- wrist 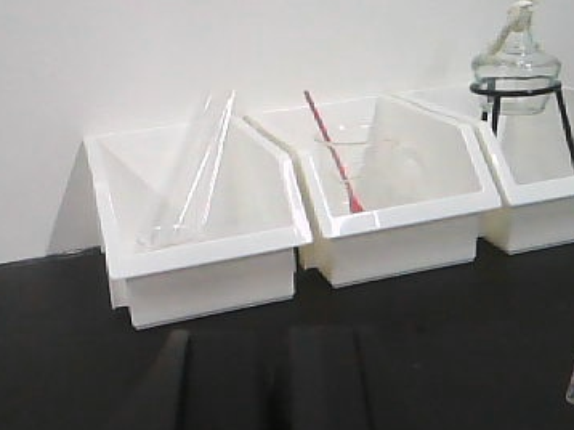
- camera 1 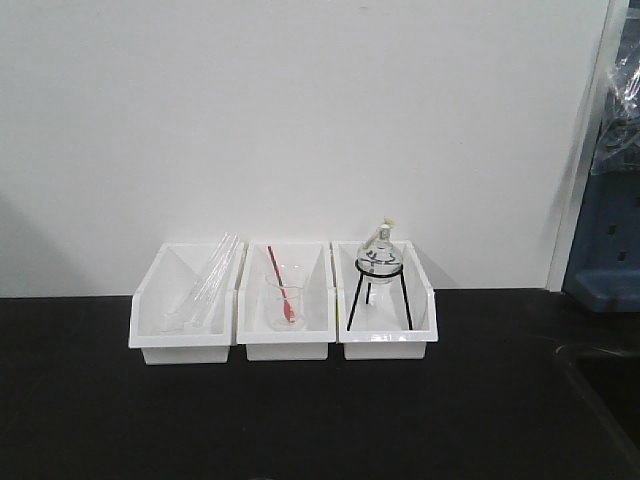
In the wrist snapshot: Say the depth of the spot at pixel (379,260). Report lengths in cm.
64.4
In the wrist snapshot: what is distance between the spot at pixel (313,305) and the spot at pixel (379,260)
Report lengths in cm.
6.8
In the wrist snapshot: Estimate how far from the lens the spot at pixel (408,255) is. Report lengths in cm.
65.0
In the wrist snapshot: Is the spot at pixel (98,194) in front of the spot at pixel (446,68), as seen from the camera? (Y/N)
Y.
